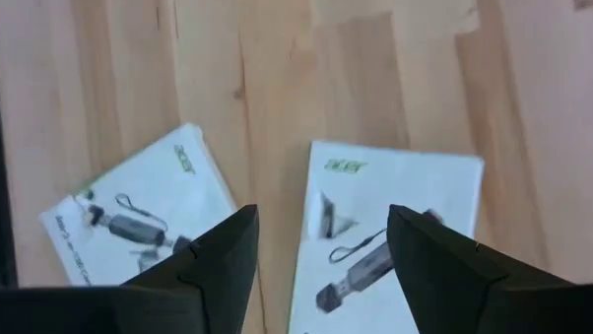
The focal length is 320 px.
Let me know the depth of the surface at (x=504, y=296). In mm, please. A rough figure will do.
56 mm.
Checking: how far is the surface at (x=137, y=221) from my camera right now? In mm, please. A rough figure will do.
192 mm.
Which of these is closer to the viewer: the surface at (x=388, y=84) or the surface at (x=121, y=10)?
The surface at (x=388, y=84).
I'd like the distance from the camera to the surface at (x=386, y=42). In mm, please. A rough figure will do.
176 mm.
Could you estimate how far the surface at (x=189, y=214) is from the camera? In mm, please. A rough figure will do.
186 mm.
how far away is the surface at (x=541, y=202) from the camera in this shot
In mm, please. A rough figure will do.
157 mm.
